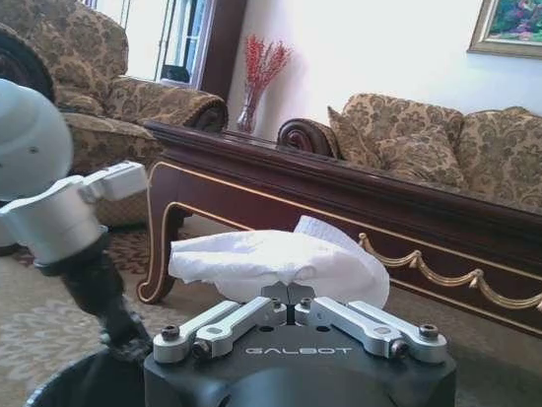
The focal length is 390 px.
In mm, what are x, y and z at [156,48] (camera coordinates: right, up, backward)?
(-996, 1342, -3316)

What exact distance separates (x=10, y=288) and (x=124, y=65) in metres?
1.44

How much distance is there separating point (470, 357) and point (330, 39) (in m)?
2.45

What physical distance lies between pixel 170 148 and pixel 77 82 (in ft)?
3.34

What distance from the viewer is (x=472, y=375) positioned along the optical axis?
1.10m

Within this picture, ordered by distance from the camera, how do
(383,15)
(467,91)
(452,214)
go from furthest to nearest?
(383,15) → (467,91) → (452,214)

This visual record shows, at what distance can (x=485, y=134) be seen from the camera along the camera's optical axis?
2.25 meters

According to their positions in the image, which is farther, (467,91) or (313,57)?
(313,57)

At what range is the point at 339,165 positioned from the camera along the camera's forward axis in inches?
32.65

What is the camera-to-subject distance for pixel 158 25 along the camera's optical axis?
3292mm

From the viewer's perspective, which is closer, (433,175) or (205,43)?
(433,175)

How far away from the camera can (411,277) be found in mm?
763

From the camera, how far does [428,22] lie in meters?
2.62

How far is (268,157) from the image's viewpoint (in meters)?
0.85

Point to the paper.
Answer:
(276, 260)

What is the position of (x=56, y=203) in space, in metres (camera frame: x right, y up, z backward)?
(-0.180, 0.000, -0.319)

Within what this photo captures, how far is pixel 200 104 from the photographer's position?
176.6 centimetres

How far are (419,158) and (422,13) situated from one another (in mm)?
1164
